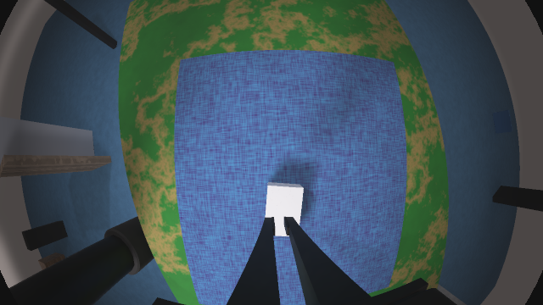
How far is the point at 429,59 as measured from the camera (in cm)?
103.6

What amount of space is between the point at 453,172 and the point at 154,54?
1.949 metres

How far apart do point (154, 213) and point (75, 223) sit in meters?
2.023

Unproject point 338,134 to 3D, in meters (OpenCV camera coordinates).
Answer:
(0.087, -0.024, 0.229)

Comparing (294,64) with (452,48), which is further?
(452,48)

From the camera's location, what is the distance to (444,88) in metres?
1.033

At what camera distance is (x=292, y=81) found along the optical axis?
0.230 metres

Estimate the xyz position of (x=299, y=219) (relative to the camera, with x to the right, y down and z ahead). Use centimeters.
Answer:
(3.2, 7.6, 20.0)

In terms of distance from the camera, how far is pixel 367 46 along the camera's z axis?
9.26 inches

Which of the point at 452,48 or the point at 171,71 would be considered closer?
the point at 171,71

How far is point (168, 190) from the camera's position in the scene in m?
0.228

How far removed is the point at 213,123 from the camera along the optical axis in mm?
228

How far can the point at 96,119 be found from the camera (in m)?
0.995

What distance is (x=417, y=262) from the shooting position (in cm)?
23.0

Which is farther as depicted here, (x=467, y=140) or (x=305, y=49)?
(x=467, y=140)

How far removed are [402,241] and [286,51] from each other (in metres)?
0.354

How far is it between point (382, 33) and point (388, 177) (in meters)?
0.249

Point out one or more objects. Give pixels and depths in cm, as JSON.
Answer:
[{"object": "block", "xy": [283, 203], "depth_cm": 20.0}]
